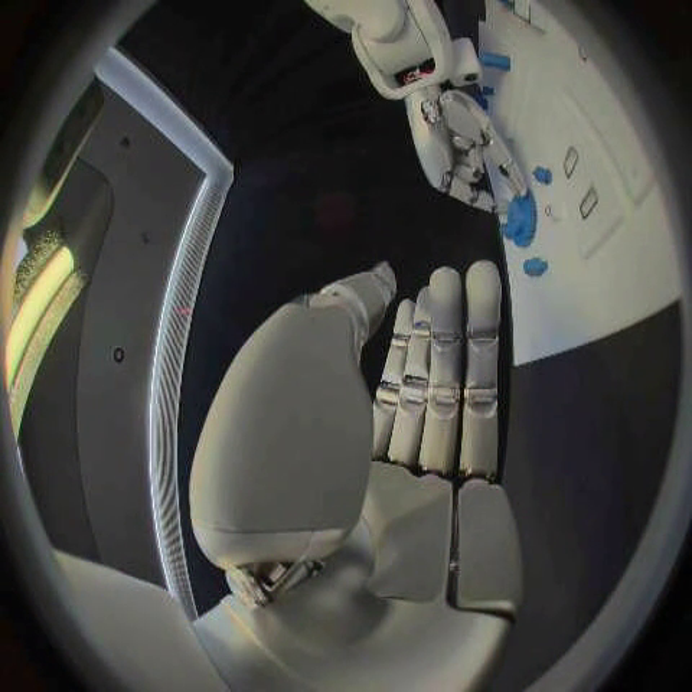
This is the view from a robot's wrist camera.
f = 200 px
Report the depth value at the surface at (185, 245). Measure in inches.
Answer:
36
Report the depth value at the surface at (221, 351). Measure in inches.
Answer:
34
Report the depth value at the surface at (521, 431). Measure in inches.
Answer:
8
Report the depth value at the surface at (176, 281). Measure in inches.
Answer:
35
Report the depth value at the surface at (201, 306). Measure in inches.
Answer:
38
